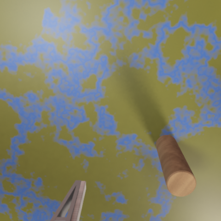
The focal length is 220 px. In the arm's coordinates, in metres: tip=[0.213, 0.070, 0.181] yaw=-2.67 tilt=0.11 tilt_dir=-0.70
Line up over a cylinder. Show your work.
Cylinder: at (175, 167)
Going straight down, the gripper lands at: (150, 127)
Offset right in the image ≈ 0.013 m
Offset up in the image ≈ -0.008 m
Image right, in the arm's axes = (cos(yaw), sin(yaw)) = (cos(-2.67), sin(-2.67)) = (-0.891, -0.454)
Image up, in the arm's axes = (-sin(yaw), cos(yaw)) = (0.454, -0.891)
Move = offset right × image right + offset up × image up = 0.013 × (-0.891, -0.454) + (-0.008) × (0.454, -0.891) = (-0.015, 0.001) m
New position = tip + move = (0.213, 0.070) + (-0.015, 0.001) = (0.198, 0.071) m
Distance to move = √((-0.015)² + 0.001²) = 0.015 m
Lined up already (within 0.02 m)? 0.015 < 0.02, so yes
